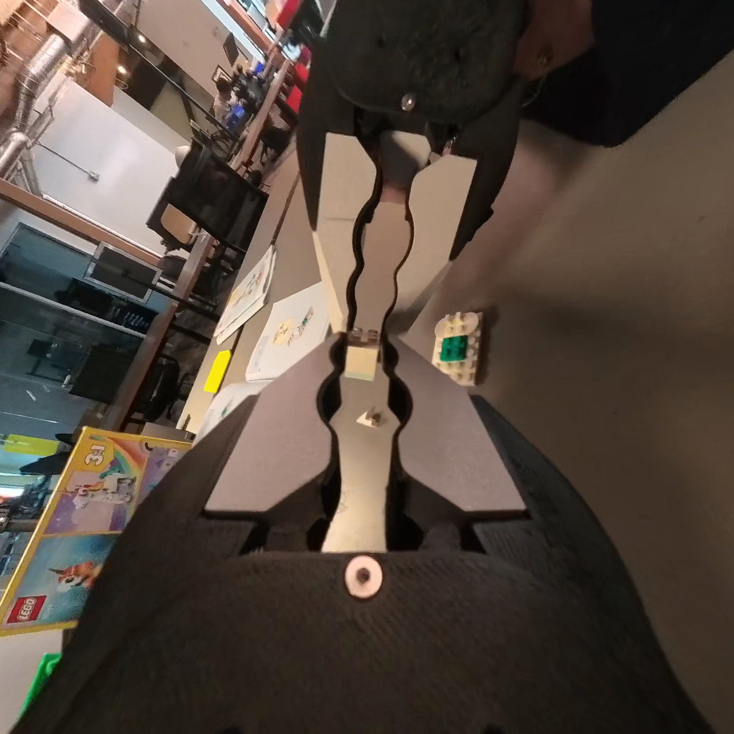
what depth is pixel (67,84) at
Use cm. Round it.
487
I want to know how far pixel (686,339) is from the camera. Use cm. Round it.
13
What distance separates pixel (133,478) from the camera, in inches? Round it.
14
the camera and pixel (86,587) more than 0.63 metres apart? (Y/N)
N
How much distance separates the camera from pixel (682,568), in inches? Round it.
4
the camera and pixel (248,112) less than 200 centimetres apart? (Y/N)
N
